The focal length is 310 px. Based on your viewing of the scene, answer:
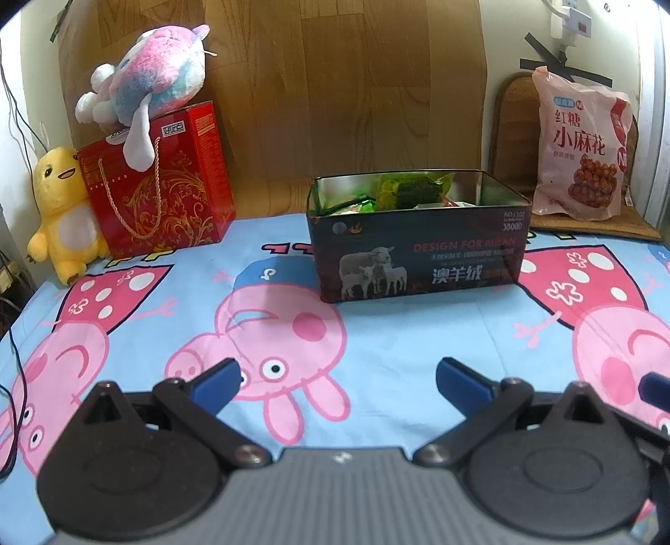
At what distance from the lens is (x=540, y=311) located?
25.0cm

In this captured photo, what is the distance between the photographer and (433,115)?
16.32 inches

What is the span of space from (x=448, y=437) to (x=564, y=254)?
0.374 m

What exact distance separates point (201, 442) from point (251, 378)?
0.173 m

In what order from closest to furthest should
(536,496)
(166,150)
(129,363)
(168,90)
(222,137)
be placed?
(536,496)
(129,363)
(168,90)
(166,150)
(222,137)

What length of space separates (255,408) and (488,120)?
0.513m

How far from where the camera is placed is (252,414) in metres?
0.200

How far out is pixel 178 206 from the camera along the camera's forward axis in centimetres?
38.6

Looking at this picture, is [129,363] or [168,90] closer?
[129,363]

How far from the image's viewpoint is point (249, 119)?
42.2 cm

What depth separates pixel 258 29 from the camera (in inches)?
12.96

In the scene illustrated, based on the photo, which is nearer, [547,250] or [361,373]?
[361,373]

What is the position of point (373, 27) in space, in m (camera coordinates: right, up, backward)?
(0.043, 0.367, -0.325)

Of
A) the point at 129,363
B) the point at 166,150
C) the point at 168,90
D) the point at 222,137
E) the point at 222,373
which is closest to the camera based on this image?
the point at 222,373

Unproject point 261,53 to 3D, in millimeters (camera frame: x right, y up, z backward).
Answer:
(-120, 348, -355)

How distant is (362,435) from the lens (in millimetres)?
184

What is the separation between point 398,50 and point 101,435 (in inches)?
19.55

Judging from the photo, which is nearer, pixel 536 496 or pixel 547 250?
pixel 536 496

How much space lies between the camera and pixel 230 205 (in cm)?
47.8

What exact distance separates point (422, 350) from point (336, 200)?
0.677ft

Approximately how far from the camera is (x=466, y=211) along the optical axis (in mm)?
241

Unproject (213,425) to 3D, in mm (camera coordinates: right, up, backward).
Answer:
(-34, -36, -70)

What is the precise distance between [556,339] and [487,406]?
0.201 metres
